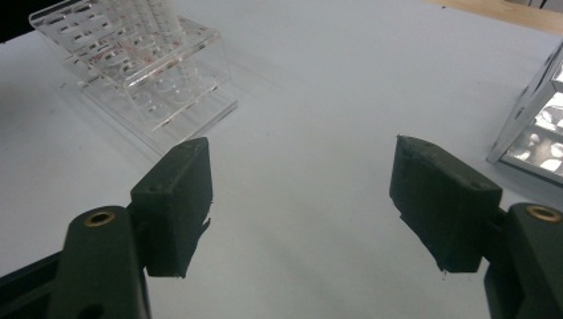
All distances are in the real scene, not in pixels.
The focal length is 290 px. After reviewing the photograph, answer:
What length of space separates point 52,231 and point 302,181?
0.581 ft

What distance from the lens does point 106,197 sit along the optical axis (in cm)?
21.3

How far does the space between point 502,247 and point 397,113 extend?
0.19 metres

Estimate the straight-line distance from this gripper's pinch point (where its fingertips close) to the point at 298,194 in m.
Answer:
0.09

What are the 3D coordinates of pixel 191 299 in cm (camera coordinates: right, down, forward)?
(-5.2, 8.1, 16.6)

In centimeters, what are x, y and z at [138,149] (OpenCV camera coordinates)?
(-11.8, -0.8, 23.9)

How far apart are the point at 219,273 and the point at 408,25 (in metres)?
0.32

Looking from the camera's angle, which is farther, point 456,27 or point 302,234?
point 456,27

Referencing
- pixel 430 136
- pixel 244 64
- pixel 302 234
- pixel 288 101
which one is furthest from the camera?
pixel 244 64

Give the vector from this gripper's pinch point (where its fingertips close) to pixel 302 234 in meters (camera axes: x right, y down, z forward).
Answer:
(0.005, 0.042, 0.073)

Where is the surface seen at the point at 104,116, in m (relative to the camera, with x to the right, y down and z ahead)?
(-0.165, -0.040, 0.267)

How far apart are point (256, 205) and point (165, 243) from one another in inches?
5.15

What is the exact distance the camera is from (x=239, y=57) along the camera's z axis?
0.31 metres

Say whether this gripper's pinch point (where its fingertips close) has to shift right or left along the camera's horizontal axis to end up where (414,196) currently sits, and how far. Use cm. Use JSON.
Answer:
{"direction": "right", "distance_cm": 3.3}

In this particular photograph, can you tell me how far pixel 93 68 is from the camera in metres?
0.20

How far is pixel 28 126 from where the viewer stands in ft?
0.87

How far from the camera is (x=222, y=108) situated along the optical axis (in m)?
0.26

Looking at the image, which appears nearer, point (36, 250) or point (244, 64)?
point (36, 250)

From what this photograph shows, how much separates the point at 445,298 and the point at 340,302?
0.187ft

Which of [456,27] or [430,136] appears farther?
[456,27]

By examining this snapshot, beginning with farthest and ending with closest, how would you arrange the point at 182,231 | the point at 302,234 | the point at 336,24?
the point at 336,24, the point at 302,234, the point at 182,231

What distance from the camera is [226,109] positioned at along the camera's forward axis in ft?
0.84

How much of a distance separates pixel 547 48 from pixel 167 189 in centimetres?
37.8

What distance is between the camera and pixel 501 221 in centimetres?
7.1

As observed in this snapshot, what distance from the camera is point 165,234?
7.0cm

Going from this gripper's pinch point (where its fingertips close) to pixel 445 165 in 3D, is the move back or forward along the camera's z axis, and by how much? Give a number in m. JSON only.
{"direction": "back", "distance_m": 0.033}

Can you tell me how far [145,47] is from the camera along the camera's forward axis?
207mm
